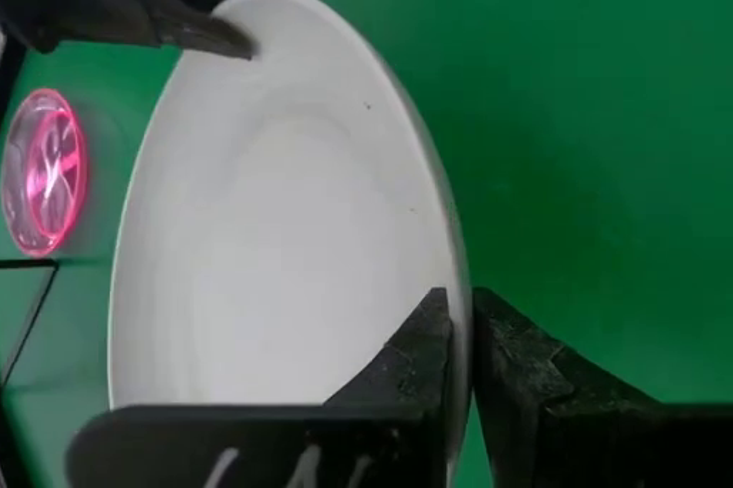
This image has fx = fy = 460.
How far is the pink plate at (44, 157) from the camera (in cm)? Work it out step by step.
Real span ≈ 15.9 cm
Edges: (44, 89), (44, 254)
Span in pixels = 254 - 89 = 165 px
Distance from the camera = focal length * real span / span in pixels = 460 * 15.9 / 165 = 44.3 cm
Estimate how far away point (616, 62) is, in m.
0.198
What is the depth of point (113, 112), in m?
0.401
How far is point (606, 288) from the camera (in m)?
0.198
